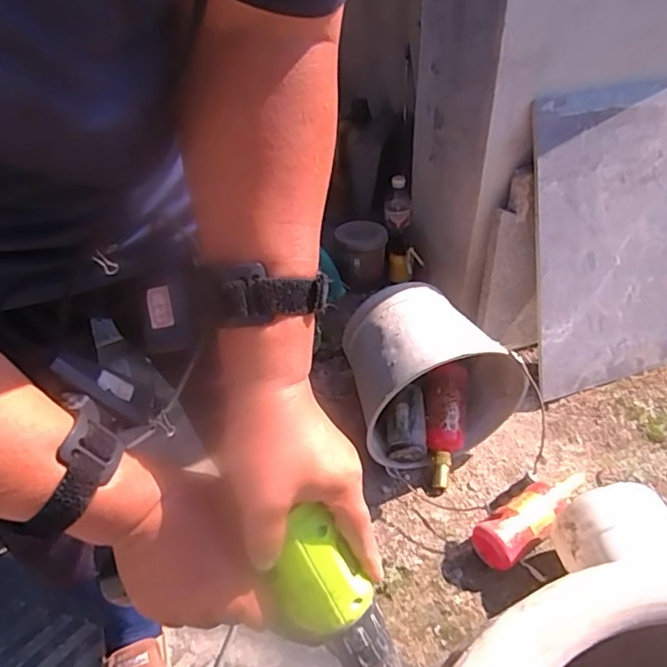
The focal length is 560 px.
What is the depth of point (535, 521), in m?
0.922
